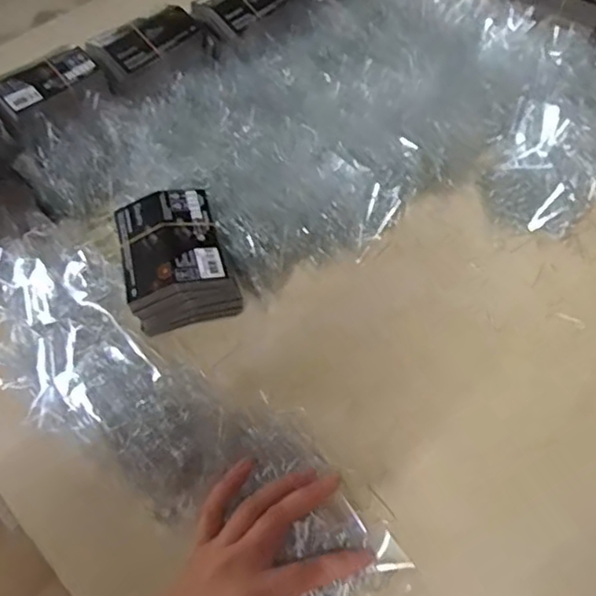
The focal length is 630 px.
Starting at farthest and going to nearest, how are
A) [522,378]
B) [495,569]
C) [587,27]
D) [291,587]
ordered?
[587,27] → [522,378] → [495,569] → [291,587]

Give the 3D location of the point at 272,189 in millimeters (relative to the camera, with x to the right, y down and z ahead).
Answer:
(-22, -92, 535)

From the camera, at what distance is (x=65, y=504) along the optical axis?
440 millimetres

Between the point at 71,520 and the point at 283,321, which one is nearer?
the point at 71,520

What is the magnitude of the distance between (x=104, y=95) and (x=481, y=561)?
0.52 meters

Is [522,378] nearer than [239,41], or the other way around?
[522,378]

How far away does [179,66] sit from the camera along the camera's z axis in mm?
628

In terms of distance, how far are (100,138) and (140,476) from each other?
335 mm

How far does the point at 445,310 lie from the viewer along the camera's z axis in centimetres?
51.5

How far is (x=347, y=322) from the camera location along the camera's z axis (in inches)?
20.03

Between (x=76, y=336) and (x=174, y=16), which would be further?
(x=174, y=16)

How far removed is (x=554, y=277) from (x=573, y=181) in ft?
0.31

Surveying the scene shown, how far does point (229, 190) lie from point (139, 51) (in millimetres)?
220

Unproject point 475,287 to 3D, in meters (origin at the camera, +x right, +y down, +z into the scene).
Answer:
(0.147, -0.009, 0.526)

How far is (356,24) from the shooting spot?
2.188 ft

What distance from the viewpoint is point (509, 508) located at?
42.4cm

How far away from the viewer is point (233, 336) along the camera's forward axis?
51.1cm

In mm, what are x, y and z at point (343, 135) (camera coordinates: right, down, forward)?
(42, -148, 575)

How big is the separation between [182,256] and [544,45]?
0.43 metres

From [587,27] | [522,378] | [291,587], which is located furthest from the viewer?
[587,27]

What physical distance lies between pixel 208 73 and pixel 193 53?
0.04 meters

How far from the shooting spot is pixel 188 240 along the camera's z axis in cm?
47.9

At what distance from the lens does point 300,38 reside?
0.65m
